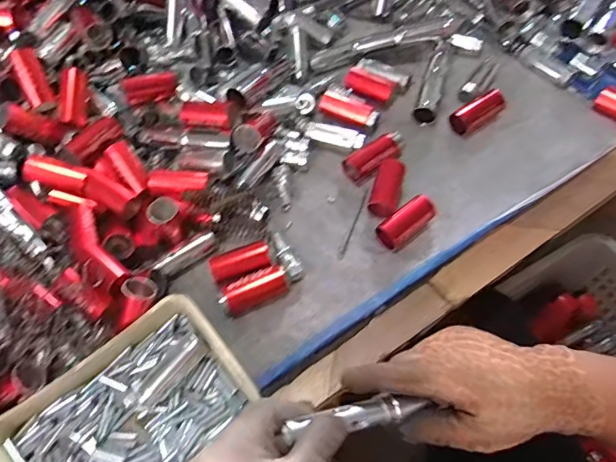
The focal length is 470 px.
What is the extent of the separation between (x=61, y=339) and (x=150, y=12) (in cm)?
46.4

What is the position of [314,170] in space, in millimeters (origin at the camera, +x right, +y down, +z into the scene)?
(7, -71, 552)

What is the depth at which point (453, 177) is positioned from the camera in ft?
1.79

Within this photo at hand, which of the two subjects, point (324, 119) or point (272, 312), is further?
point (324, 119)

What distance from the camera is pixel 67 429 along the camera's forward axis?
1.296 feet

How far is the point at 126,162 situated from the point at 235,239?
0.487ft

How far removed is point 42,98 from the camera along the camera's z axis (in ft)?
1.63

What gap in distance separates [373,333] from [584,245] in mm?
538

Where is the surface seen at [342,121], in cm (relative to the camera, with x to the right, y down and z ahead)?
(4.1, -13.5, 57.9)

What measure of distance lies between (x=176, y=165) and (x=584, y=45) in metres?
0.51

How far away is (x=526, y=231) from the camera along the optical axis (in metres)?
0.50

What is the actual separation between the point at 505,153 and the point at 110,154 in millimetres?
451

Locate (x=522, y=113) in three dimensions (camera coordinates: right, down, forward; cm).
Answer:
(25.9, -14.2, 58.5)

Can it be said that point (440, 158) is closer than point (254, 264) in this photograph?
No

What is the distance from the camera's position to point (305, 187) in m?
0.54

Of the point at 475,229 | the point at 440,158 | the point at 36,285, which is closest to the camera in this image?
the point at 36,285

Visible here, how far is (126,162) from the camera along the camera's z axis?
0.51 m

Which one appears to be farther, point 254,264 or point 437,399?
point 254,264

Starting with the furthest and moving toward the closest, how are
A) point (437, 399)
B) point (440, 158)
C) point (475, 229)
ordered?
point (440, 158), point (475, 229), point (437, 399)

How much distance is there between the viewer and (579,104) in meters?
0.59

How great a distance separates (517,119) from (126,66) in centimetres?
48.1

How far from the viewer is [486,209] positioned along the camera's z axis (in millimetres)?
520

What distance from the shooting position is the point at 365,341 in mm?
452
